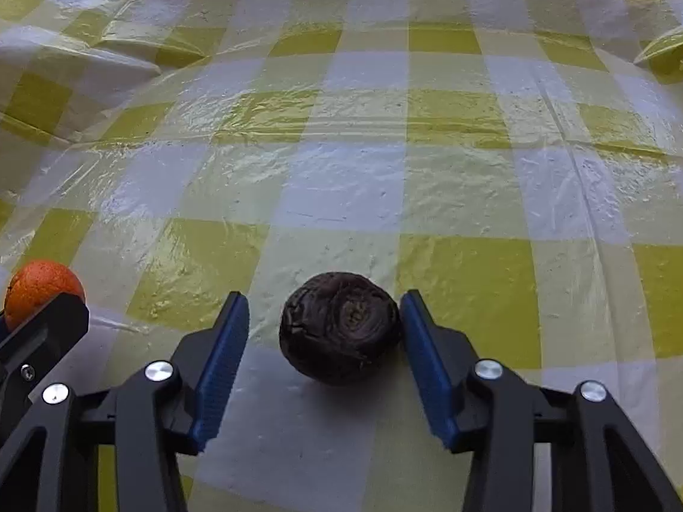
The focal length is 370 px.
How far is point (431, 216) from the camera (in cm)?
15.4
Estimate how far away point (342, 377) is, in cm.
10.2
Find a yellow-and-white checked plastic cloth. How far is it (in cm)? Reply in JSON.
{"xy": [518, 97], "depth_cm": 20.1}
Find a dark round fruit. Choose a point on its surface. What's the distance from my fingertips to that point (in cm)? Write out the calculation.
Where the fingertips would meet: pixel (329, 311), depth ≈ 12.9 cm
Dark round fruit: pixel (338, 322), depth ≈ 10.7 cm
Ahead = object depth - fingertip depth = 10.7 - 12.9 = -2.2 cm
Right of the fingertips ≈ 0.3 cm
Down from the fingertips ≈ -0.3 cm
Straight-line distance = sqrt(ahead^2 + right^2 + down^2) = sqrt((-2.2)^2 + 0.3^2 + (-0.3)^2) = 2.2 cm
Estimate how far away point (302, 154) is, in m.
0.193
